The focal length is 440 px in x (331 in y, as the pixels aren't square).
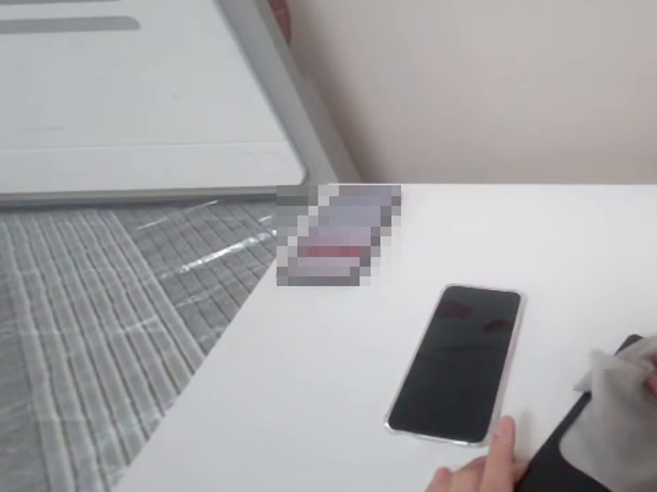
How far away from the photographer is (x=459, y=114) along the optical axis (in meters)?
0.746

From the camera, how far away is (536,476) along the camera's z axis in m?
0.279

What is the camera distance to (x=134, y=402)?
2.149 feet

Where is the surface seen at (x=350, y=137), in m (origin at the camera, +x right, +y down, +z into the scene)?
(0.035, -0.260, 0.821)

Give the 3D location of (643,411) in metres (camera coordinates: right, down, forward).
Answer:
(0.191, 0.145, 0.247)

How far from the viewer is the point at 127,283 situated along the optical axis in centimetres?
82.6

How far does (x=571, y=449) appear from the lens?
260 mm

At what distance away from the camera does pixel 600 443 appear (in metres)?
0.251

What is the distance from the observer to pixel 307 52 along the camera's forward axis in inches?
29.29

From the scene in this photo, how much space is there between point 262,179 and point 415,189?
0.379m

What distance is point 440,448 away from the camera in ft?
0.983

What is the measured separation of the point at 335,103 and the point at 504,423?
70.5cm

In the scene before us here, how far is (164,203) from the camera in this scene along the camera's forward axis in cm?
97.0

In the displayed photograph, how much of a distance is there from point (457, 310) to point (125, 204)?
788 millimetres

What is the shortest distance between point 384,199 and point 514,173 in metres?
0.411

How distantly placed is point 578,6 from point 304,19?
0.440m

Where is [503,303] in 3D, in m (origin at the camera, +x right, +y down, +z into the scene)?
(0.138, 0.066, 0.352)
